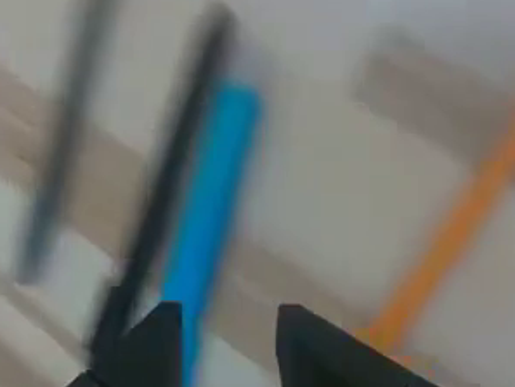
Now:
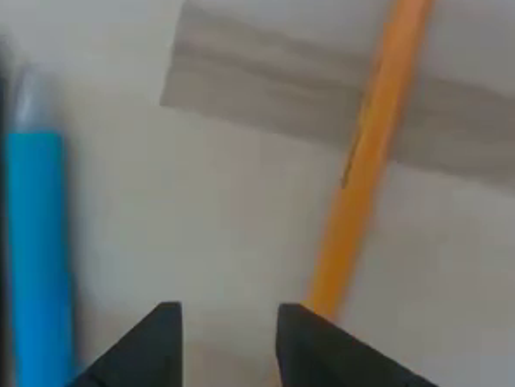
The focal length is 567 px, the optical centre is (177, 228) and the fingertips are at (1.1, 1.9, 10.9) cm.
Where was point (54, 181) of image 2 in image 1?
[245, 129]
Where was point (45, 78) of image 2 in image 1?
[262, 52]
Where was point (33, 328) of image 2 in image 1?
[194, 233]
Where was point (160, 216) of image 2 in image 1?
[316, 179]
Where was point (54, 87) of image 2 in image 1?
[267, 61]
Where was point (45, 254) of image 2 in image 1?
[221, 180]
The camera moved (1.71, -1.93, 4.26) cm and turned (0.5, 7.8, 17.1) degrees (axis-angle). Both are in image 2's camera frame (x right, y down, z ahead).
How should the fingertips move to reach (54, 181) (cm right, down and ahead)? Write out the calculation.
Same point in image 1: (245, 129)
Lens distortion: small
Corrected for the turn = (245, 129) rotated by (-0.5, -7.8, -17.1) degrees = (137, 130)
Disparity in x = 137 − 54 = 83 px
Pixels from centre = 137 − 177 = -40 px
Depth = (focal length × move right − pixels from centre × move ahead) ÷ disparity = (567 × 1.71 − (-40) × 4.26) ÷ 83 = (969.57 − (-170.4)) ÷ 83 = 1139.97 ÷ 83 = 13.7 cm
Right of the camera = (x − centre x) × depth ÷ focal length = (54 − 177) × 13.7 ÷ 567 = -3.0 cm
Down from the camera = (y − centre y) × depth ÷ focal length = (181 − 228) × 13.7 ÷ 567 = -1.1 cm
From the fingertips = (right, down, depth) − fingertips = (-3.0, -1.1, 13.7) − (1.1, 1.9, 10.9) = (-4.1, -3.0, 2.8) cm
Between the fingers? no
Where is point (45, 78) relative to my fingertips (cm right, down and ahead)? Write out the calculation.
Same point in image 1: (262, 52)
Lens distortion: small
Corrected for the turn = (262, 52) rotated by (-0.5, -7.8, -17.1) degrees = (131, 52)
Disparity in x = 131 − 45 = 86 px
Pixels from centre = 131 − 177 = -46 px
Depth = (focal length × move right − pixels from centre × move ahead) ÷ disparity = (567 × 1.71 − (-46) × 4.26) ÷ 86 = (969.57 − (-195.96)) ÷ 86 = 1165.53 ÷ 86 = 13.6 cm
Right of the camera = (x − centre x) × depth ÷ focal length = (45 − 177) × 13.6 ÷ 567 = -3.2 cm
Down from the camera = (y − centre y) × depth ÷ focal length = (78 − 228) × 13.6 ÷ 567 = -3.6 cm
From the fingertips = (right, down, depth) − fingertips = (-3.2, -3.6, 13.6) − (1.1, 1.9, 10.9) = (-4.3, -5.5, 2.7) cm
Between the fingers? no
